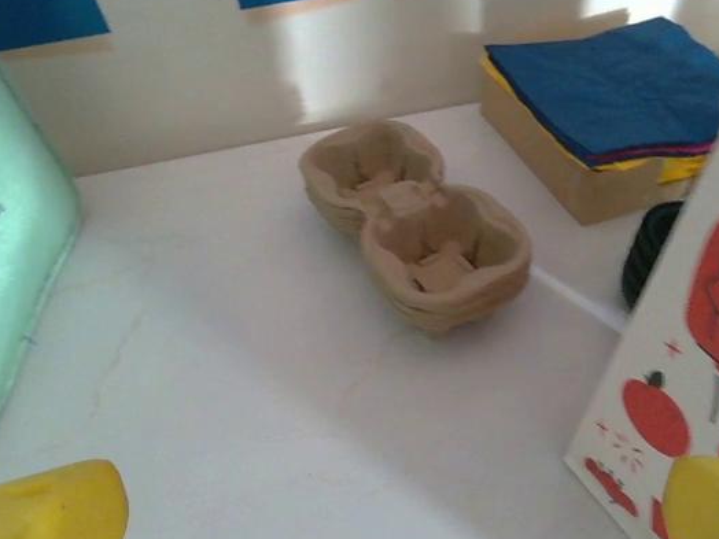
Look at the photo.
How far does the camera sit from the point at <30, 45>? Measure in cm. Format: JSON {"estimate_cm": 52.8}
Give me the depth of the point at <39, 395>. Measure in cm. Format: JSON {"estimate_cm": 40.4}
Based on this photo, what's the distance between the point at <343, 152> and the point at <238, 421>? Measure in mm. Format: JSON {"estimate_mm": 237}
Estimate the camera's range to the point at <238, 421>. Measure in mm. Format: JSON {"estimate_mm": 370}
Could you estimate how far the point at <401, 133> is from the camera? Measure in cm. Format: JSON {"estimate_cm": 46.4}
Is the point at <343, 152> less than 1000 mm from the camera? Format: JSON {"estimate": true}
